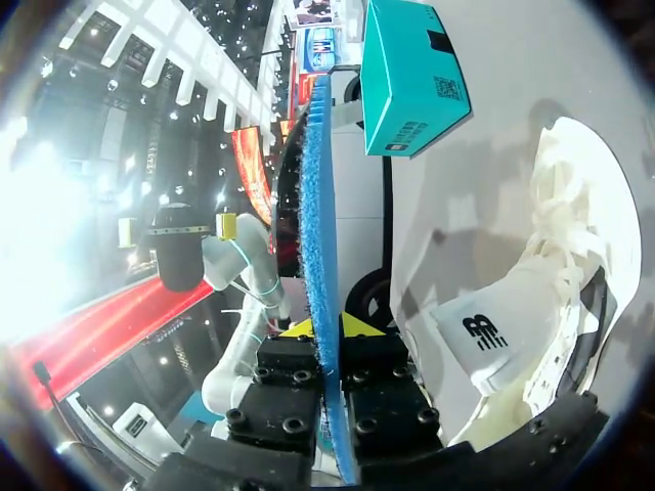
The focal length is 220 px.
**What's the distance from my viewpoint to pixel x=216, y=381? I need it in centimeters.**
38.2 cm

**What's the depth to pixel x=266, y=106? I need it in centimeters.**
559.5 cm

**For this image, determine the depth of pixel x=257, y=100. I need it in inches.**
218.0 in

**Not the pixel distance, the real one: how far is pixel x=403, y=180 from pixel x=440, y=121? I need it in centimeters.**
39.7 cm

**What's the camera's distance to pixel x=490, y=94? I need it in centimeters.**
19.3 cm

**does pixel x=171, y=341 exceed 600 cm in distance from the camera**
no

